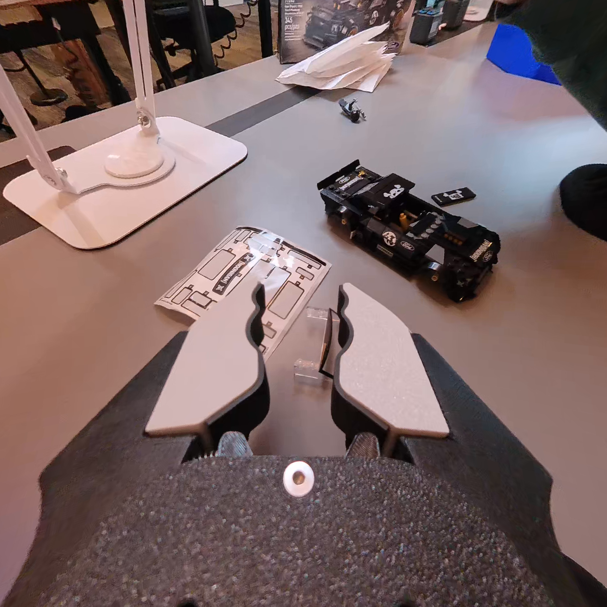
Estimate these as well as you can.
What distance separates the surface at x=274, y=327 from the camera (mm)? 192 mm, roughly.
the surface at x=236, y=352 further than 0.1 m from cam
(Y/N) N
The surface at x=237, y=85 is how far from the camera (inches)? About 17.5 in.
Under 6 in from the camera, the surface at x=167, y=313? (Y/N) N
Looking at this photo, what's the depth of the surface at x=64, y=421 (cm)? 15.4 cm or so.
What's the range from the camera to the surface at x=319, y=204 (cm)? About 27.3 cm from the camera.
